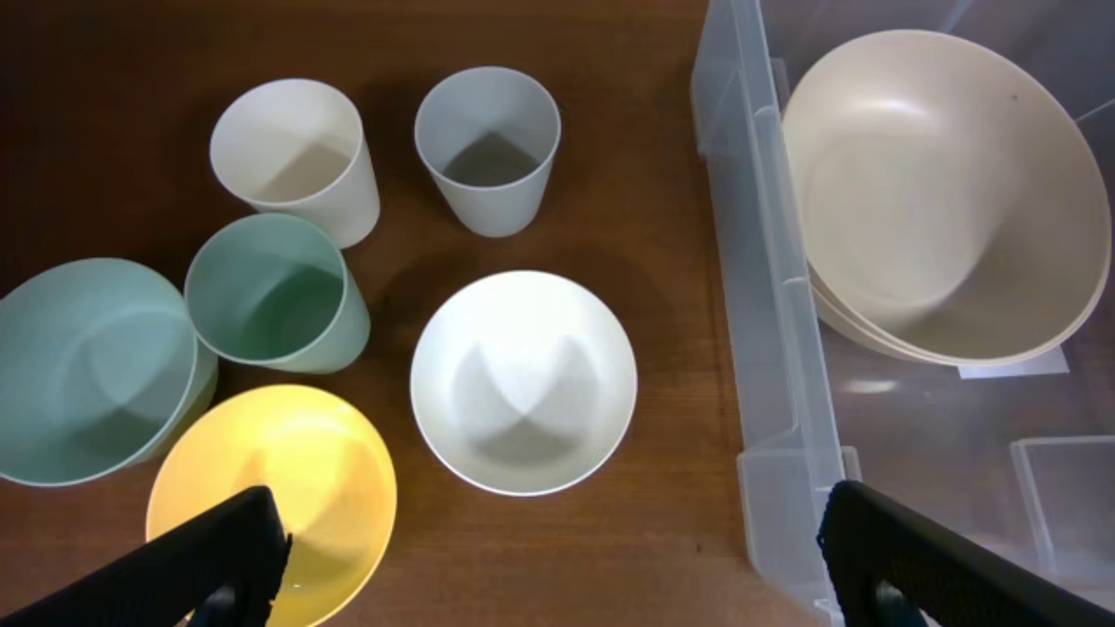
what's the real distance the grey cup at (490,148) to the green bowl at (87,366)
Measured in 3D, the distance from the grey cup at (490,148) to the green bowl at (87,366) is 0.276 metres.
Would a 0.3 metres slot accommodate the white bowl at (521,380) widthwise?
Yes
Which one's further back, the cream bowls or the yellow bowl at (323,479)?
Between the cream bowls and the yellow bowl at (323,479), the one lying at greater depth is the cream bowls.
depth of the white bowl at (521,380)
The depth at the white bowl at (521,380) is 0.345 metres.
Estimate depth: the green bowl at (87,366).
The camera is separated from the green bowl at (87,366) by 0.333 metres.
I need the actual distance from the white bowl at (521,380) to the cream bowls at (941,190), not the on-screen one.
The distance from the white bowl at (521,380) to the cream bowls is 0.314 metres.
